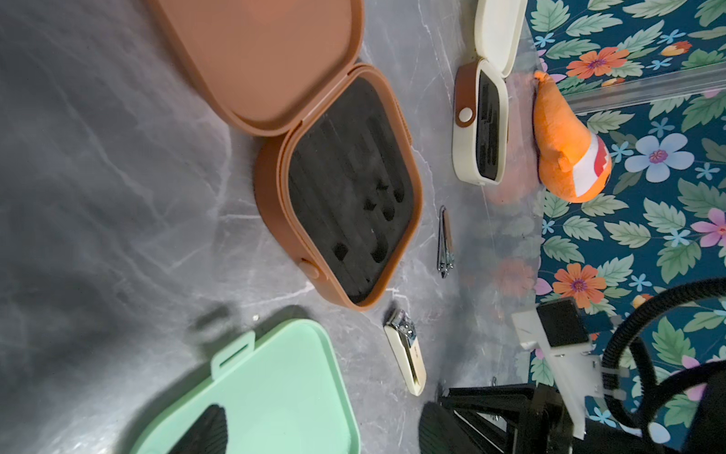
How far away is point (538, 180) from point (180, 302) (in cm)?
67.4

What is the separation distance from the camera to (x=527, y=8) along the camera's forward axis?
51.3 cm

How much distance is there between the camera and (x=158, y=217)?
0.345 feet

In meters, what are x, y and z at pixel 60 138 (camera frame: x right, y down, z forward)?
(-0.091, -0.025, 0.084)

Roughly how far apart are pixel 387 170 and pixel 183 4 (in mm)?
132

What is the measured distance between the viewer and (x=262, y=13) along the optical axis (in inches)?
4.69

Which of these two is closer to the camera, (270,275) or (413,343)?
(270,275)

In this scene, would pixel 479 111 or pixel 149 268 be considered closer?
pixel 149 268

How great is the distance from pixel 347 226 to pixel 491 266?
1.065 ft

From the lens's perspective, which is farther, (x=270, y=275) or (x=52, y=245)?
(x=270, y=275)

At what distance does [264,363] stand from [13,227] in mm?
104

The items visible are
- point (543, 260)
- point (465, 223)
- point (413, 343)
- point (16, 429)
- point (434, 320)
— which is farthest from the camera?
point (543, 260)

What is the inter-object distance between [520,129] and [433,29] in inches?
11.76

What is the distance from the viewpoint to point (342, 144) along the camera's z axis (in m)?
0.165

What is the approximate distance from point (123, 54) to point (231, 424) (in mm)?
143

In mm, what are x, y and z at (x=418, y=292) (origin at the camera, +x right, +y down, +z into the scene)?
(45, 53, 268)

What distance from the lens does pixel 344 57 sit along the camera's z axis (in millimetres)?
161

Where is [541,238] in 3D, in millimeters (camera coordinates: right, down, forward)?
(403, 28, 751)

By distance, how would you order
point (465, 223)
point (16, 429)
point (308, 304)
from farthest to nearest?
point (465, 223), point (308, 304), point (16, 429)

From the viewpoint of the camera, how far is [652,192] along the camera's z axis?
65.7 centimetres

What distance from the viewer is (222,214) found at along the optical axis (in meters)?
0.125

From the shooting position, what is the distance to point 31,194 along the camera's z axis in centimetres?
7.9

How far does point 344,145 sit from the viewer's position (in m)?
0.167
